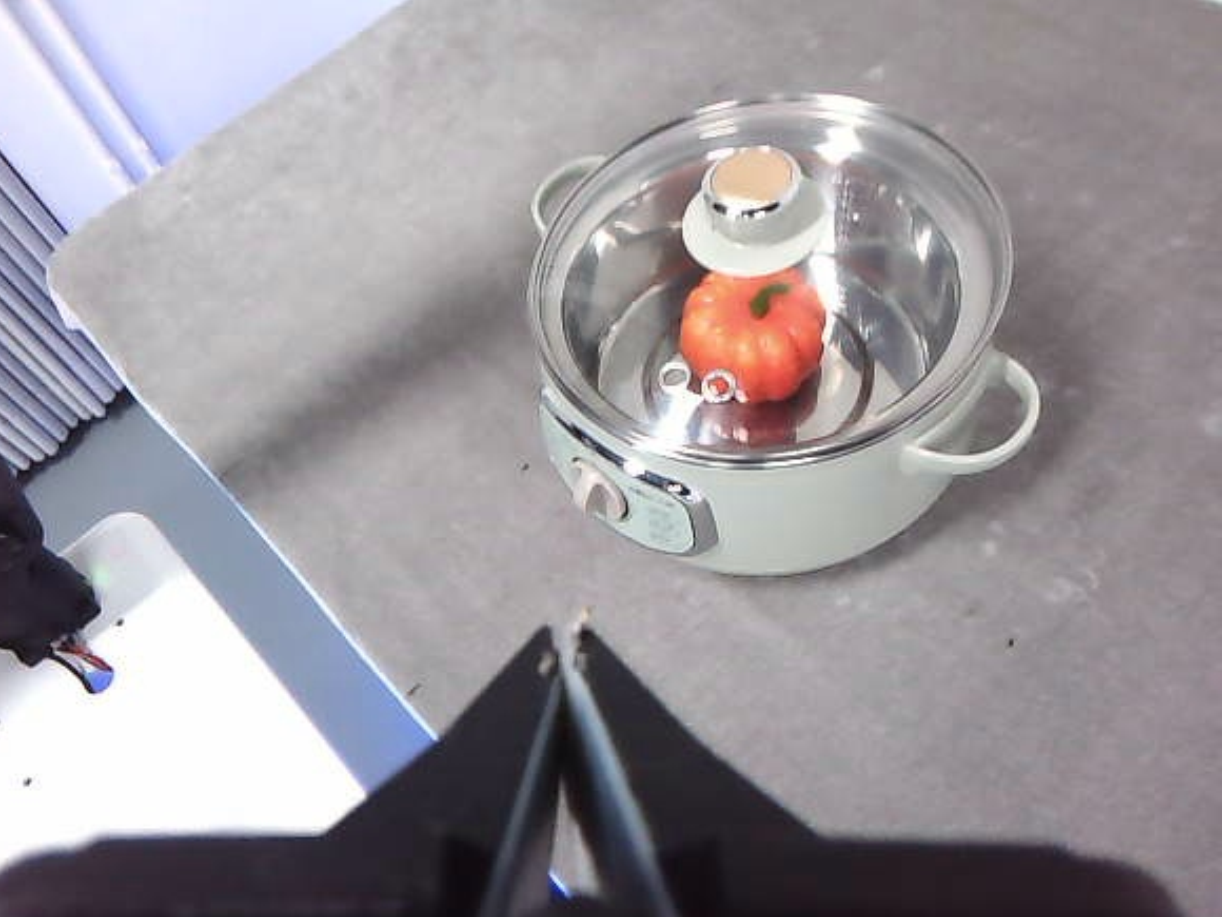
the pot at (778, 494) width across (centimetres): 23
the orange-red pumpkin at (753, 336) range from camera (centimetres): 51
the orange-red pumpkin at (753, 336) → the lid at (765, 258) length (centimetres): 6
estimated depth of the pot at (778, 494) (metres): 0.45
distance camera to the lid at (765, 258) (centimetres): 45
